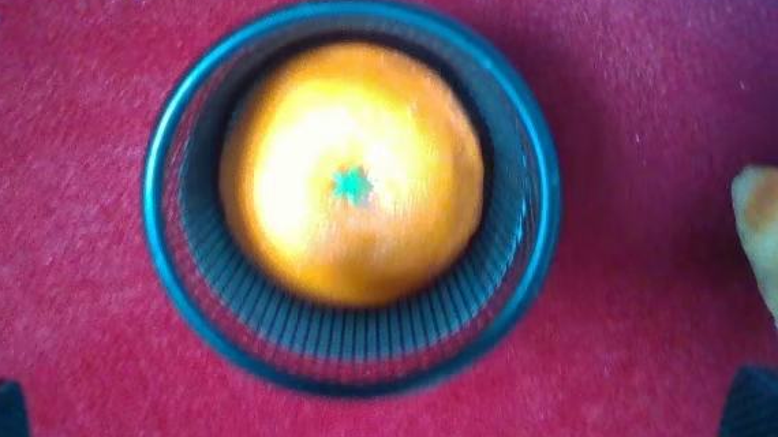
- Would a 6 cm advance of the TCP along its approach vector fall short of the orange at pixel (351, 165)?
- yes
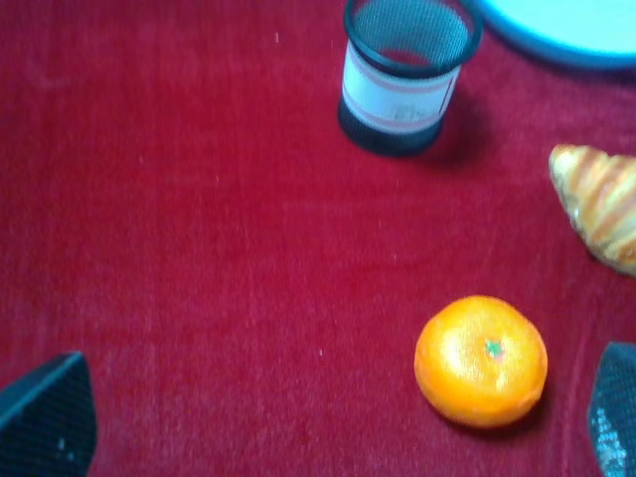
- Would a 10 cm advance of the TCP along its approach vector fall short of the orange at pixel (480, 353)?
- yes
